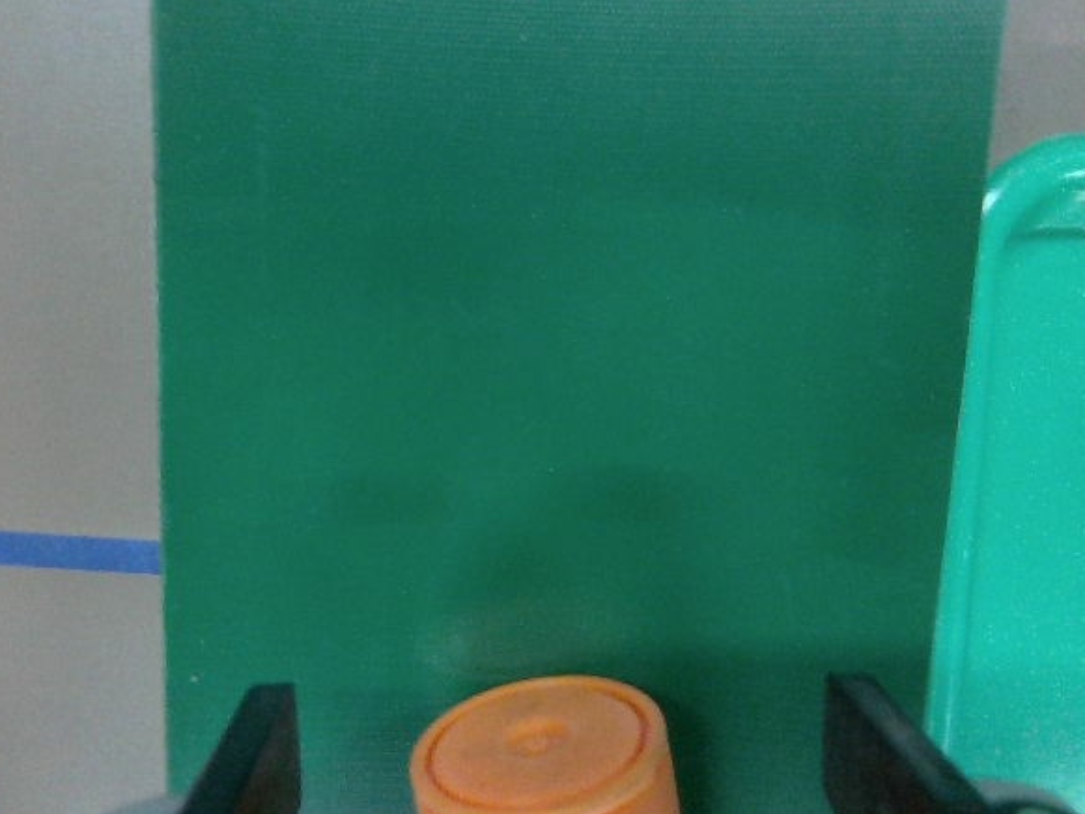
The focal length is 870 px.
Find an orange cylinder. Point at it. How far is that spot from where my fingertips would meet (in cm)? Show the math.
Where the fingertips would meet: pixel (555, 699), depth ~ 16.0 cm
Orange cylinder: pixel (564, 755), depth ~ 15.4 cm
Ahead = object depth - fingertip depth = 15.4 - 16.0 = -0.6 cm
Right of the fingertips ~ 0.1 cm
Down from the fingertips ~ 0.8 cm
Straight-line distance = sqrt(ahead**2 + right**2 + down**2) = sqrt((-0.6)**2 + 0.1**2 + 0.8**2) = 1.0 cm
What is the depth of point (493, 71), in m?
0.157
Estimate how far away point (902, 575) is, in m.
0.165
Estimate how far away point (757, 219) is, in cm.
15.8
